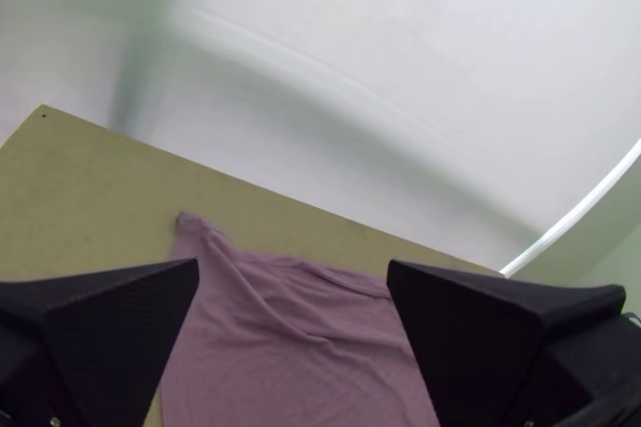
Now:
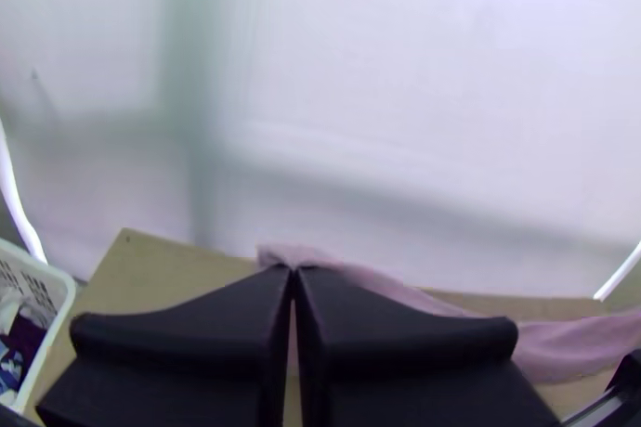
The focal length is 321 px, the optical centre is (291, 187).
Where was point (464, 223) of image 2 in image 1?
[385, 164]
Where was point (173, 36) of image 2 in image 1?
out of view
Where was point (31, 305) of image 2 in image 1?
out of view
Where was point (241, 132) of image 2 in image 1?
[194, 16]
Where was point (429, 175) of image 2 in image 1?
[365, 106]
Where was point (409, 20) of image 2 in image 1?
out of view
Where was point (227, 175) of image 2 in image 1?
[164, 61]
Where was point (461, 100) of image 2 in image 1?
[414, 43]
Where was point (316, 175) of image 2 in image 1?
[255, 79]
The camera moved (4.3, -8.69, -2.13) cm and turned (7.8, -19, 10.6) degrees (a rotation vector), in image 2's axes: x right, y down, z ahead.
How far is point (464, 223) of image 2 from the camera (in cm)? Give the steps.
Match in image 1: (385, 164)
Lens distortion: too large to triangulate
Depth by eye ~ 54.6 cm
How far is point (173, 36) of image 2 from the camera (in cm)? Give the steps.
Match in image 1: out of view, so can't triangulate
Depth by eye ~ 39.2 cm
